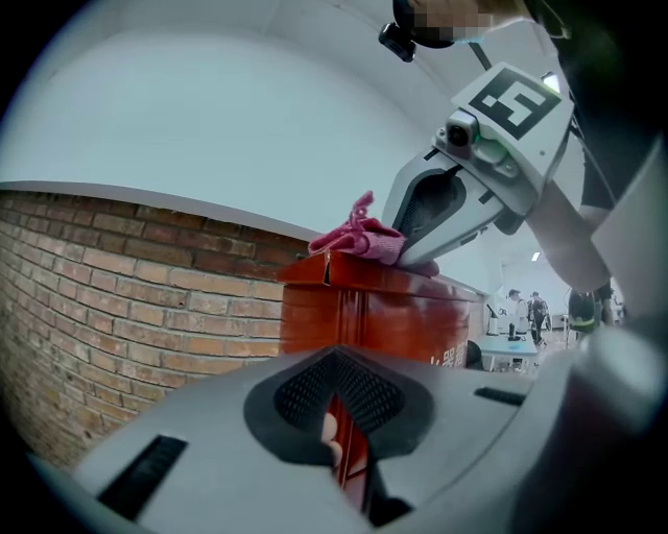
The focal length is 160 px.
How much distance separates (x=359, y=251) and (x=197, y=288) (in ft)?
1.548

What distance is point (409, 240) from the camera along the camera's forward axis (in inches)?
4.69

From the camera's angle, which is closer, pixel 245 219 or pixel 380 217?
pixel 245 219

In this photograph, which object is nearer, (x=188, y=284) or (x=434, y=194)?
(x=434, y=194)

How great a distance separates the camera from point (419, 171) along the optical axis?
119 millimetres

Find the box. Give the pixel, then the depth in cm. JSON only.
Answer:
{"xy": [402, 314], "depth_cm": 13.3}

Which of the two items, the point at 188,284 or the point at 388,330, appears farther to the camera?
the point at 188,284

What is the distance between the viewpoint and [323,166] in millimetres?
466

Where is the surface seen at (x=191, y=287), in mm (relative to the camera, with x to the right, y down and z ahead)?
(-389, 53, 351)

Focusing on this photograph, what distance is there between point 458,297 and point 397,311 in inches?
5.00

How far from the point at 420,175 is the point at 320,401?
7.53 inches

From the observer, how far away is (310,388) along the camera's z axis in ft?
0.247

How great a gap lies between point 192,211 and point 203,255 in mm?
127

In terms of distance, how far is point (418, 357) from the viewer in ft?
0.461

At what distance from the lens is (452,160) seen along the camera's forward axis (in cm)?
9.8

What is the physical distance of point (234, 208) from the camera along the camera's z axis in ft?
1.028

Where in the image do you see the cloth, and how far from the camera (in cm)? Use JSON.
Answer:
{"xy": [360, 240], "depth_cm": 10.3}

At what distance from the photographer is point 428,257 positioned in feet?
0.363

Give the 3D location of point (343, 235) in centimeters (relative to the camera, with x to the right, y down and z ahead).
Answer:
(0.9, -2.4, 11.0)
